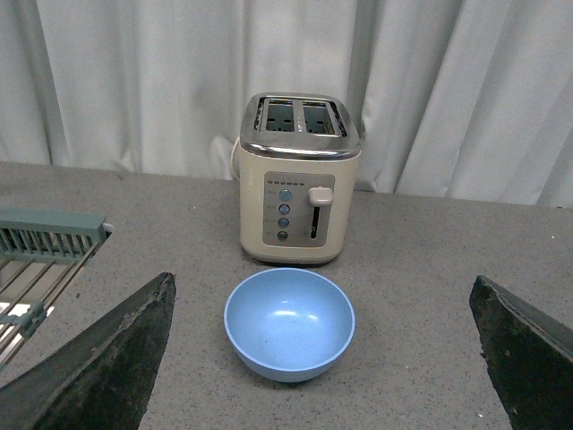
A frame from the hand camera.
<question>Give the depth of the toaster at 297,179 relative to the camera. [centimeters]</question>
<answer>In camera coordinates, the toaster at 297,179 has a depth of 42.5 cm.</answer>
<question>Let me know the depth of the point at 333,218. [centimeters]</question>
<answer>The camera is separated from the point at 333,218 by 46.4 cm.</answer>
<question>depth from camera for the blue bowl at 288,323
[centimeters]</question>
<answer>The camera is separated from the blue bowl at 288,323 by 42.6 cm.</answer>
